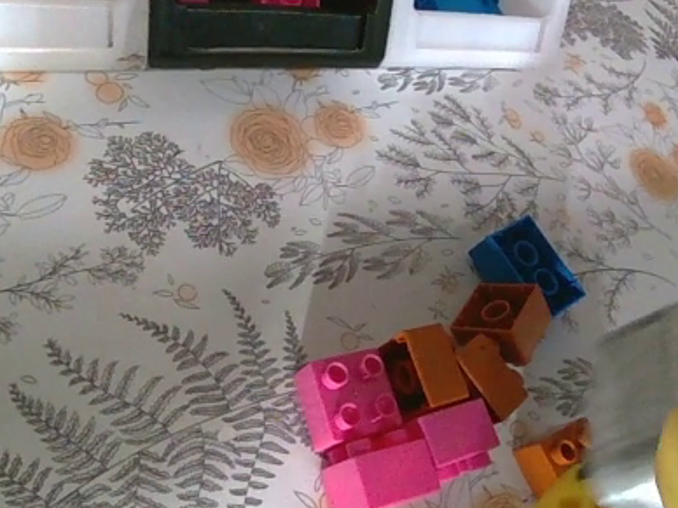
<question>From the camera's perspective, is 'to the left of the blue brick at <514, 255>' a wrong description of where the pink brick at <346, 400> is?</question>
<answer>no</answer>
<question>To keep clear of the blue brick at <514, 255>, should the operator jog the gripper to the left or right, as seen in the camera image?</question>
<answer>left</answer>
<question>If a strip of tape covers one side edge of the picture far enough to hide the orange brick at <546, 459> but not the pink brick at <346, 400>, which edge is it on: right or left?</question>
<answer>right</answer>
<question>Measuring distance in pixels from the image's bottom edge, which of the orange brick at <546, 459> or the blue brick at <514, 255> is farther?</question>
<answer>the blue brick</answer>
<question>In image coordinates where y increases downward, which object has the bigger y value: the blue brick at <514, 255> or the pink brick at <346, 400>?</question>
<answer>the pink brick</answer>
